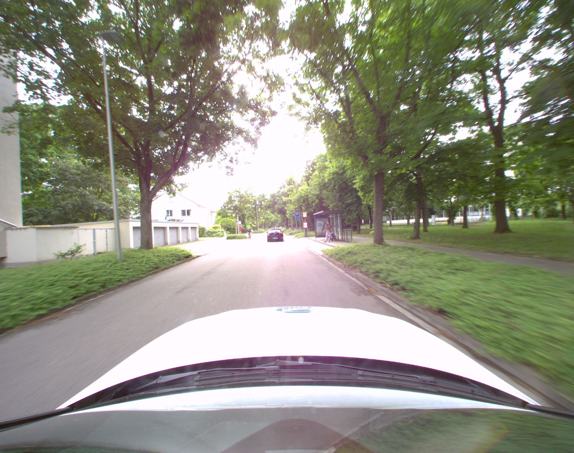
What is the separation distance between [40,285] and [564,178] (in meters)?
12.4

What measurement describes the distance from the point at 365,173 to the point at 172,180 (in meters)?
10.3

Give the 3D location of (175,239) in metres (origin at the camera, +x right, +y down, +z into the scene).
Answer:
(-13.15, 1.65, 24.53)

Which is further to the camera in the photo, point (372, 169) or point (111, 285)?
point (372, 169)

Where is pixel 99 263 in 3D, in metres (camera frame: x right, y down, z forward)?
(-5.97, 1.19, 6.69)

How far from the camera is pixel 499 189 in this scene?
12390mm

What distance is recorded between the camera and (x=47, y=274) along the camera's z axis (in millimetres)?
5363

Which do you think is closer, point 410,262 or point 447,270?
point 447,270

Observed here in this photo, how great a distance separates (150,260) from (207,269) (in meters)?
2.35

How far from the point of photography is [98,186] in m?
22.1

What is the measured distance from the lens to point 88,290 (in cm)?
552

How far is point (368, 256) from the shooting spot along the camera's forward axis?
6569 millimetres

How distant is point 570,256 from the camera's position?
6241 millimetres

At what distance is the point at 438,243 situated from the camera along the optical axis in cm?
1088

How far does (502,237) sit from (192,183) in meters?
18.4

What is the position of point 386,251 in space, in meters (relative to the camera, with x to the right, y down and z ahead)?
(3.12, 0.85, 6.99)

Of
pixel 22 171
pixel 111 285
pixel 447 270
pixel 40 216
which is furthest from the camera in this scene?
pixel 40 216

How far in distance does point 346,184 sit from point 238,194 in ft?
56.4

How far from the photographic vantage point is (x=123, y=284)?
6545 millimetres

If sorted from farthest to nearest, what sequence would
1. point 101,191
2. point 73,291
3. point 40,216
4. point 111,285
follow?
point 101,191 → point 40,216 → point 111,285 → point 73,291

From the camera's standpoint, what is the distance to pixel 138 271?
757 cm

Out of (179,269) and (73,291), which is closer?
(73,291)

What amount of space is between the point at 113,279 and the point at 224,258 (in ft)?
17.3
